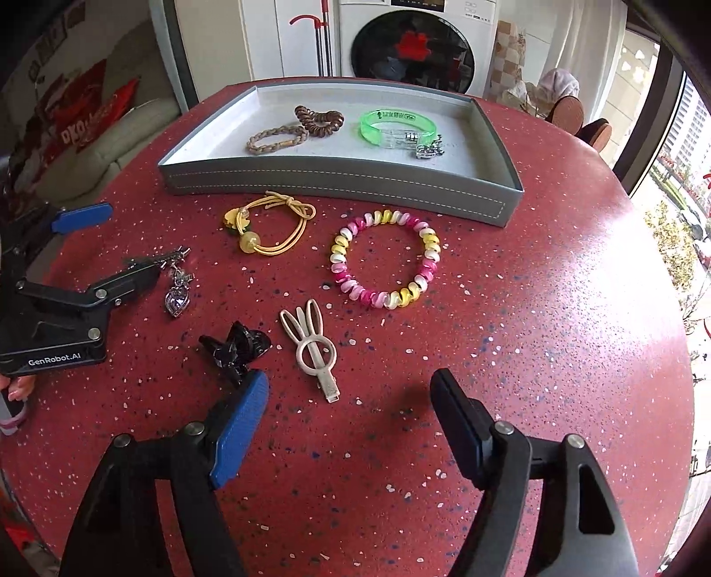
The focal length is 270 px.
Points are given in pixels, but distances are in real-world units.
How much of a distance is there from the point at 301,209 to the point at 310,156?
0.037 metres

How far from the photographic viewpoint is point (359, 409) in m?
0.121

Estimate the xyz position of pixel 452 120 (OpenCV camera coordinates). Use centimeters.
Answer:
(12.9, -22.7, 26.5)

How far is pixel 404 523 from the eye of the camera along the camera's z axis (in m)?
0.093

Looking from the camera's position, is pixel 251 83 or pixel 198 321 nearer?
pixel 198 321

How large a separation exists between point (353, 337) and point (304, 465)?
6.9 cm

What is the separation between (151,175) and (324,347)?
0.299 meters

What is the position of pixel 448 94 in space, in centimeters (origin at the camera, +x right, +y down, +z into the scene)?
(12.4, -25.8, 24.8)

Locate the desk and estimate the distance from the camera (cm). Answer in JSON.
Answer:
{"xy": [533, 311], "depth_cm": 14.4}

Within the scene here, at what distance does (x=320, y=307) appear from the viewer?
0.148 metres

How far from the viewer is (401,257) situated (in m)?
0.163

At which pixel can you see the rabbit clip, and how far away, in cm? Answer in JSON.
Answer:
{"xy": [313, 349], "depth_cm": 13.2}

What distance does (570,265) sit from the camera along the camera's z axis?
0.532 ft

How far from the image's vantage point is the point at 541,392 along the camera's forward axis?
12.0 cm

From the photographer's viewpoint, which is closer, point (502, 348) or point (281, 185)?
point (502, 348)

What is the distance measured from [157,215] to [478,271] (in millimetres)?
266

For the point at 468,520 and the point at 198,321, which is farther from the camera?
the point at 198,321

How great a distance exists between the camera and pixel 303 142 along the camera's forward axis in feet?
0.746

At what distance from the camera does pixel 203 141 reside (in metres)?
0.222
